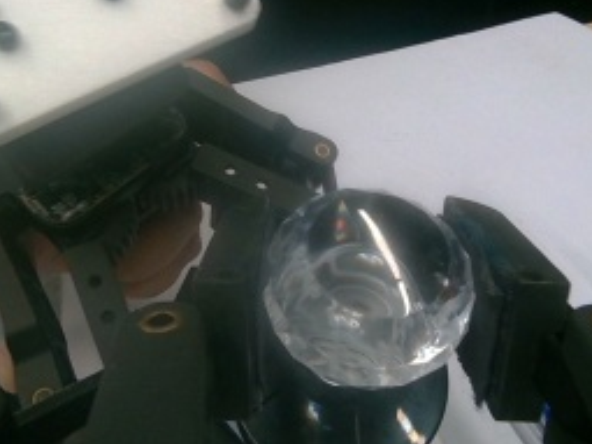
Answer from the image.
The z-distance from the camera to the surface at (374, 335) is 3.0 inches.
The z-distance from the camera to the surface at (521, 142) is 13.9 inches.
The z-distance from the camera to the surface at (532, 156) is 13.4 inches.
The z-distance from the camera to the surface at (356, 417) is 3.8 inches.
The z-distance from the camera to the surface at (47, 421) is 2.6 inches.
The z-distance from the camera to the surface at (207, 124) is 6.1 inches.
